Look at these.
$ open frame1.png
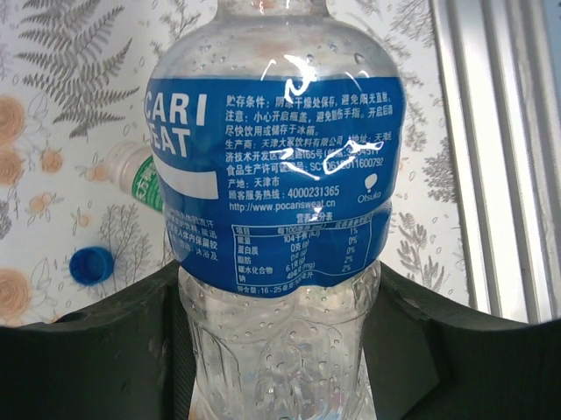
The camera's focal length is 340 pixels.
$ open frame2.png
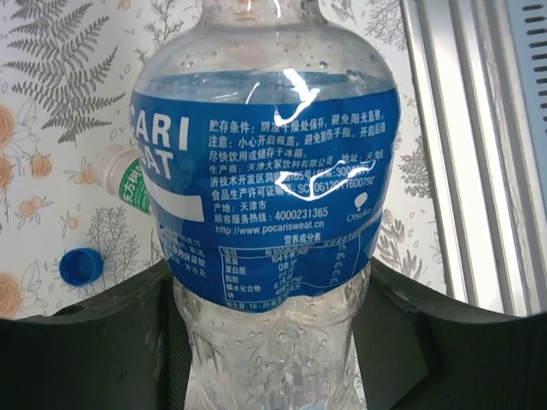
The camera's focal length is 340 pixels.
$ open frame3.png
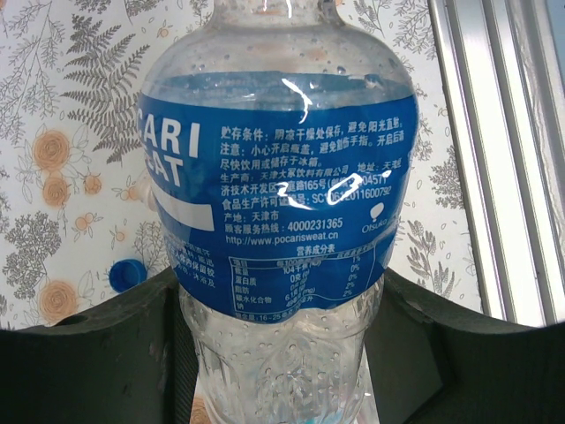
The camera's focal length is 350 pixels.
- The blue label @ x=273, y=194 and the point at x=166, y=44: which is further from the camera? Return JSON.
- {"estimate": "point at x=166, y=44"}
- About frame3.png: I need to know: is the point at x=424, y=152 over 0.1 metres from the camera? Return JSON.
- {"estimate": true}
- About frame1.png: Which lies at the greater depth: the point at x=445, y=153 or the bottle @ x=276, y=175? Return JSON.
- {"estimate": "point at x=445, y=153"}
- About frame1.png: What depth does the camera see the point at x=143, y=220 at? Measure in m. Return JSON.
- {"estimate_m": 0.283}
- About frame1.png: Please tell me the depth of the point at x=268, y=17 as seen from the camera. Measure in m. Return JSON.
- {"estimate_m": 0.074}
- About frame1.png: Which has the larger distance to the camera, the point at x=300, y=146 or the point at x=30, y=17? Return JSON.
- {"estimate": "point at x=30, y=17"}
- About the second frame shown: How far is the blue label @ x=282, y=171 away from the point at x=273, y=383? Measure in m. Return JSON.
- {"estimate_m": 0.066}
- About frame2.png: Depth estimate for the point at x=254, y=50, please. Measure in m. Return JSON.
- {"estimate_m": 0.062}
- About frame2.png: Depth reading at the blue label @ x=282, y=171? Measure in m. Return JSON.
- {"estimate_m": 0.060}
